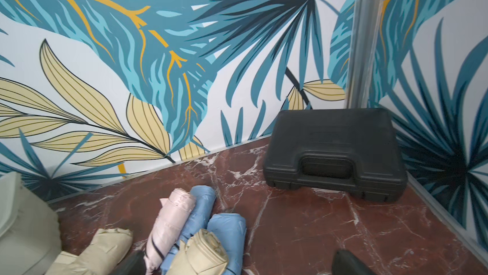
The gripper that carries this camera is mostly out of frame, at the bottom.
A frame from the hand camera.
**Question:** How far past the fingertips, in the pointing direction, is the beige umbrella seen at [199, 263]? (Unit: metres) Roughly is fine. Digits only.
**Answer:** 0.11

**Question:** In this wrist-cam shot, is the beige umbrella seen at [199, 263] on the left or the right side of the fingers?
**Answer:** left

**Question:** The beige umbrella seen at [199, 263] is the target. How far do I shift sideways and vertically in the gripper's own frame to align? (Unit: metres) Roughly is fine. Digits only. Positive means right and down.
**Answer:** [-0.06, 0.17]

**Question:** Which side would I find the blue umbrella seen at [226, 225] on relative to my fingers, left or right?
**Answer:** left

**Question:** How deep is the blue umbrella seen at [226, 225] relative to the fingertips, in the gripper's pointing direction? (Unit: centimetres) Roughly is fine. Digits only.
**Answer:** 19

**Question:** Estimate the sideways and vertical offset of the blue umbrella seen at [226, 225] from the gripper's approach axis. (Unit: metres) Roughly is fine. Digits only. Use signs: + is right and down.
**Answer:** [-0.03, 0.18]

